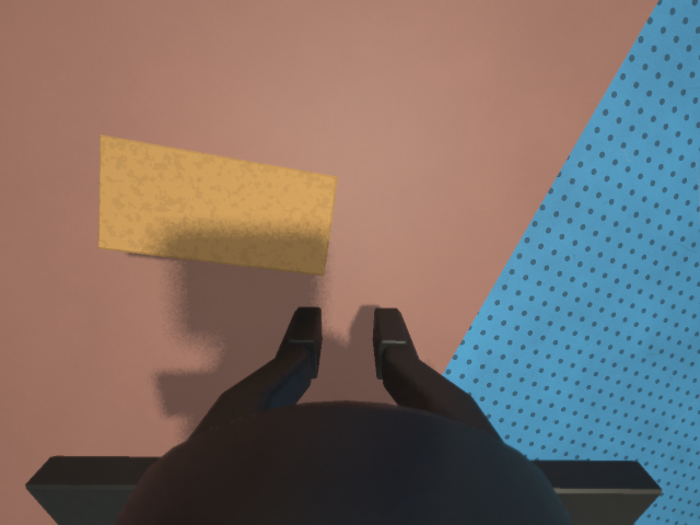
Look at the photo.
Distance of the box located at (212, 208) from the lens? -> 3.7 in, roughly.
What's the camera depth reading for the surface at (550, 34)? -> 4.7 in.
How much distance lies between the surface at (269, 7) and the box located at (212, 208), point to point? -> That's roughly 3.2 in.
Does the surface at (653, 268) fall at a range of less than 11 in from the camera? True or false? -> true
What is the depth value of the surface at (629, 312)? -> The camera is 5.9 in from the surface at (629, 312).
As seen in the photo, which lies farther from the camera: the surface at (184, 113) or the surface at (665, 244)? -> Farther: the surface at (665, 244)
